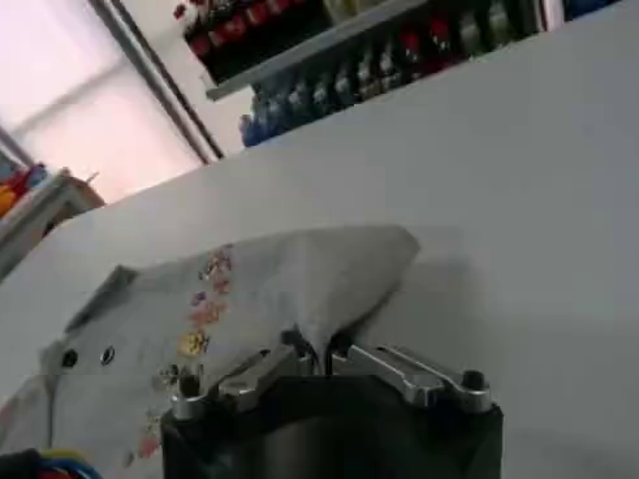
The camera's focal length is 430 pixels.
Prompt: Estimate the distance between the camera and the surface at <11, 34>. (Unit: mm)
Response: 2099 millimeters

Prompt: depth from camera for the surface at <471, 337>
(Unit: mm)
Response: 207 millimeters

Prompt: Which one is deeper in the image, the surface at <534, 227> or the surface at <56, 190>?
Response: the surface at <56, 190>

Prompt: How far is the surface at <167, 25> from me, looking through this camera? (Unit: mm)
Response: 1883 millimeters

Prompt: The surface at <573, 424> closer than 200 millimeters to the lens?
Response: yes

Prompt: Please tell me the depth of the surface at <0, 219> as seen from the camera. (Unit: mm)
Response: 1097 millimeters

